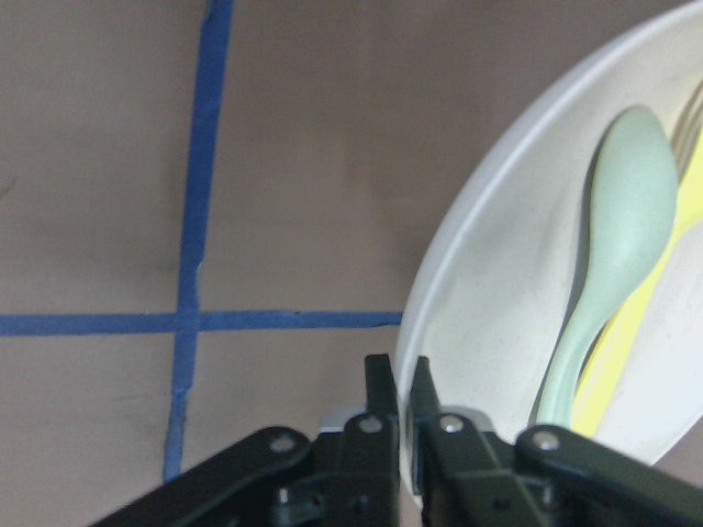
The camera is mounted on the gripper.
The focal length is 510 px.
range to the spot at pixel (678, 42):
0.14 m.
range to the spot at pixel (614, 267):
0.17 m.
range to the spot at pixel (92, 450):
0.25 m.
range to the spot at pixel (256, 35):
0.20 m.
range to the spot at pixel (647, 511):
0.08 m.
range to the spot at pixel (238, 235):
0.23 m.
